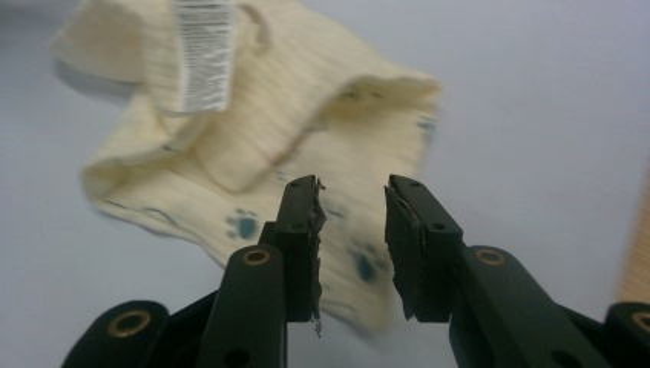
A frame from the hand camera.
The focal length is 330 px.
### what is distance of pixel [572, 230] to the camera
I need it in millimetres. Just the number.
149

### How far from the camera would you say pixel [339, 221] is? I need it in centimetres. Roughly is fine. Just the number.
16

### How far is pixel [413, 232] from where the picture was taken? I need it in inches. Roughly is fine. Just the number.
3

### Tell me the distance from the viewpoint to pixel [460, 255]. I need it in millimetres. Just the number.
72

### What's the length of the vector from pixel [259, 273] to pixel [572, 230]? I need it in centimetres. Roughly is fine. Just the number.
15

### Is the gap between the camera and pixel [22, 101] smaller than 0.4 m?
yes

